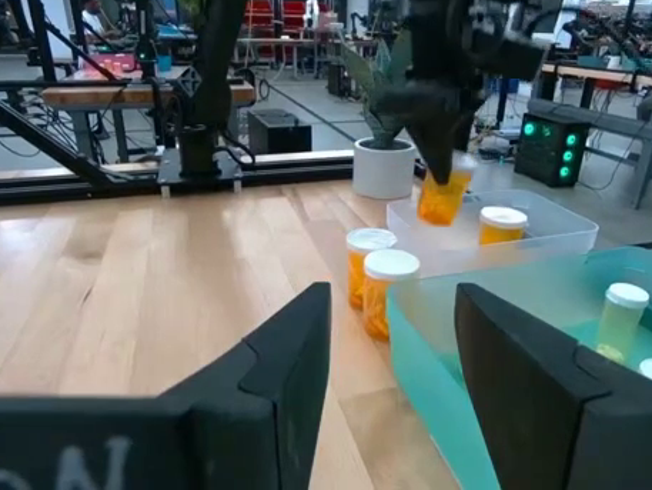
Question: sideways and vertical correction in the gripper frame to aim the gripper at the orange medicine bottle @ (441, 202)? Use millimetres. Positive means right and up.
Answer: (78, -72)

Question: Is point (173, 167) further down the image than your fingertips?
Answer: no

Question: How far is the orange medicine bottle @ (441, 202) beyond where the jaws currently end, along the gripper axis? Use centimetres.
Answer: 32.9

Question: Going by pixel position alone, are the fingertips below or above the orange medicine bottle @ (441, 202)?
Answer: below

